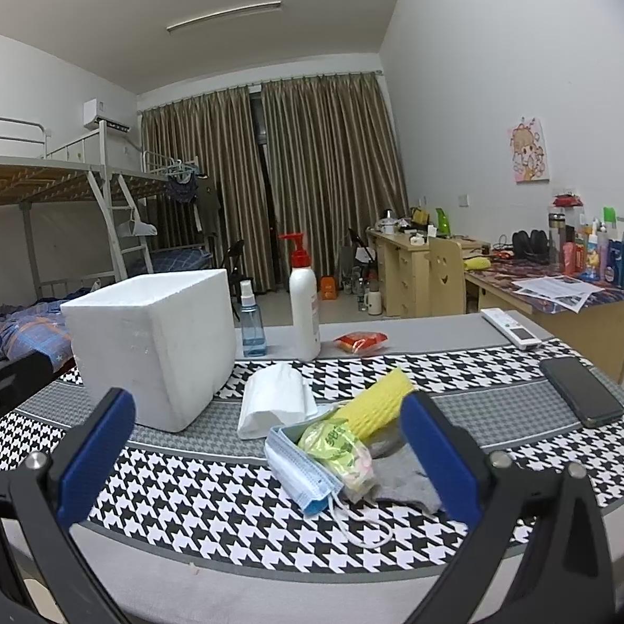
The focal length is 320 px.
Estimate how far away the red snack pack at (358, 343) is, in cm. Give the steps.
Physical span ≈ 8.2 cm
Edge pixels: (335, 343), (384, 343)
Span in the image = 384 − 335 = 49 px
Distance = focal length × physical span / span in the image = 320 × 8.2 / 49 = 53.6 cm
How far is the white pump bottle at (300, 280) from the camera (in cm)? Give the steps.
Physical span ≈ 19.9 cm
Edge pixels: (295, 233), (311, 360)
Span in the image = √((311 − 295)² + (360 − 233)²) = 128 px
Distance = focal length × physical span / span in the image = 320 × 19.9 / 128 = 49.8 cm
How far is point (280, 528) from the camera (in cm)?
20.9
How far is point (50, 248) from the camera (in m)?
2.44
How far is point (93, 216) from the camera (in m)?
3.07
